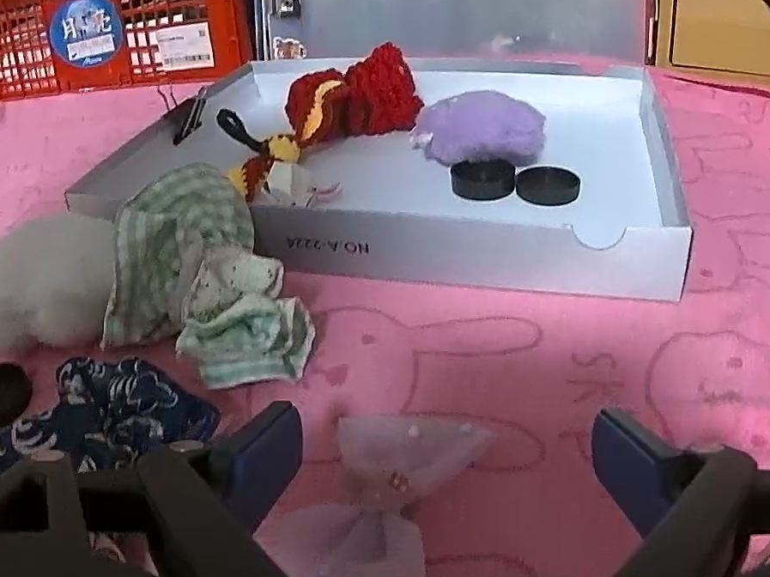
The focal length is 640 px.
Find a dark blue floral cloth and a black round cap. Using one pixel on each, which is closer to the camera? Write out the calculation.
Dark blue floral cloth: pixel (119, 409), depth ≈ 17.7 cm
Black round cap: pixel (477, 180), depth ≈ 32.4 cm
Compare the depths: 17.7 < 32.4
Closer to the camera: dark blue floral cloth
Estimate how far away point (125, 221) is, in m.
0.214
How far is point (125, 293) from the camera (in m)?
0.203
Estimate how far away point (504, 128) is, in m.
0.333
